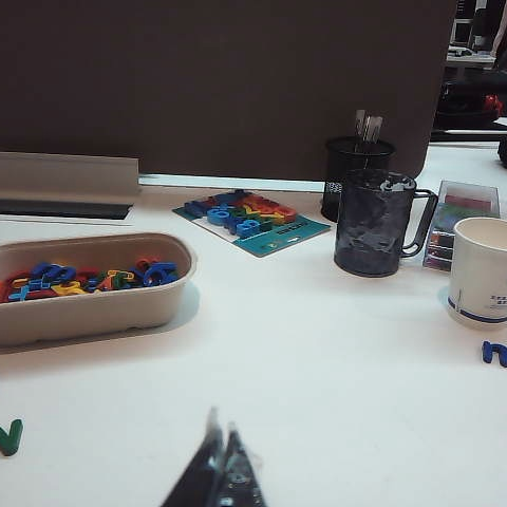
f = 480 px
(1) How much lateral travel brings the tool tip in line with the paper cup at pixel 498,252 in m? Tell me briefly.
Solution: Close to 0.190 m right.
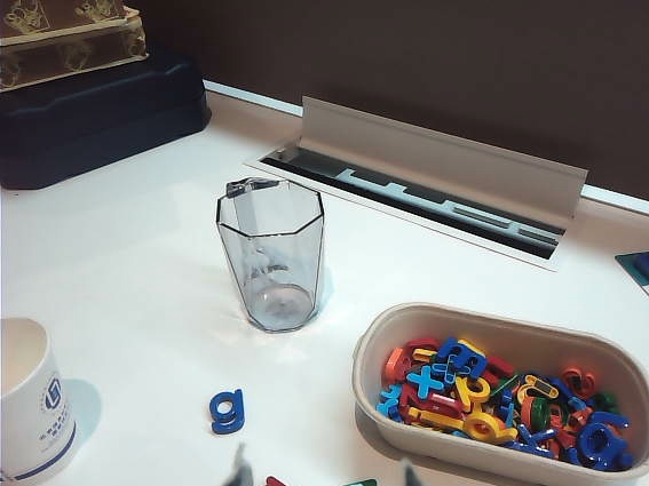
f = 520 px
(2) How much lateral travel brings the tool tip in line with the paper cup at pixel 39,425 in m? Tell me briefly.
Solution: Close to 0.184 m left.
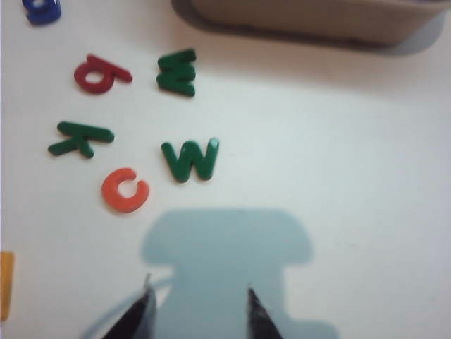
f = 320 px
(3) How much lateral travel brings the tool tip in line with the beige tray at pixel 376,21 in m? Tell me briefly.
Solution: Close to 0.089 m right.
